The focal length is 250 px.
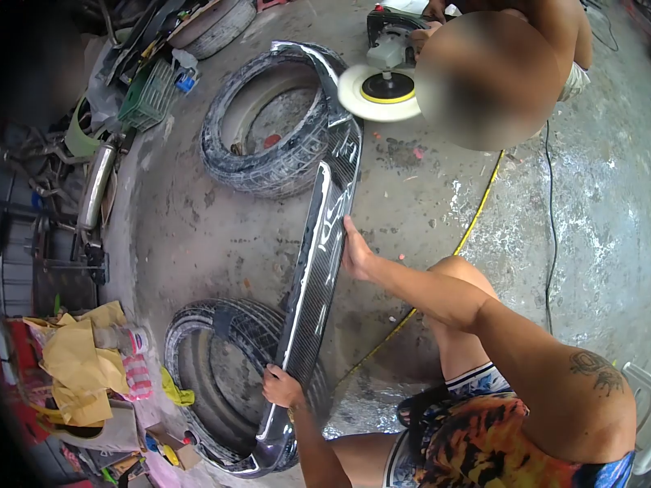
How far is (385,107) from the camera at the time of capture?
51.6cm

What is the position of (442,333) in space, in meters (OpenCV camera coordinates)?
(0.215, 0.168, 0.408)

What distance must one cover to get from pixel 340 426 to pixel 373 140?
1060 millimetres

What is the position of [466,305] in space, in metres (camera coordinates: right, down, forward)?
(0.200, 0.089, 0.309)

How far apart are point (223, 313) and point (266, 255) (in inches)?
11.88

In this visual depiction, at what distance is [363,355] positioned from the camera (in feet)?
2.454

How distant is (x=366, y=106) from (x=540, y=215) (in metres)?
0.633

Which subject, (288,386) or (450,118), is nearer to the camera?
(288,386)

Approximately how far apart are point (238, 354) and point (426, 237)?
0.884 meters

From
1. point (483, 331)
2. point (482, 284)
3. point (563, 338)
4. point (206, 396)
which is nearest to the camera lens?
point (483, 331)

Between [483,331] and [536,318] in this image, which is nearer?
[483,331]

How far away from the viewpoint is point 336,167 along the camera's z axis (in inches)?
21.79

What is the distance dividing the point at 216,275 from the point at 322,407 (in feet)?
2.297

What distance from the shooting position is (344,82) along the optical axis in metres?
0.561

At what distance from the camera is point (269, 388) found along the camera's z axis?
0.506m

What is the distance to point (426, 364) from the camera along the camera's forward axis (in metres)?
0.678

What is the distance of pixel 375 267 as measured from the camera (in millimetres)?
449

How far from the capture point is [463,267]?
0.399 metres

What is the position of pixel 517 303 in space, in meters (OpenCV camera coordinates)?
(0.586, 0.185, 0.584)

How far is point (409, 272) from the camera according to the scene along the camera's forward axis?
0.406 m

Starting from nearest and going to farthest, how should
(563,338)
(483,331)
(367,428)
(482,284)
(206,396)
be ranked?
(483,331), (482,284), (563,338), (367,428), (206,396)

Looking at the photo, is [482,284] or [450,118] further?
[450,118]

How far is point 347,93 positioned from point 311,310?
0.528 meters
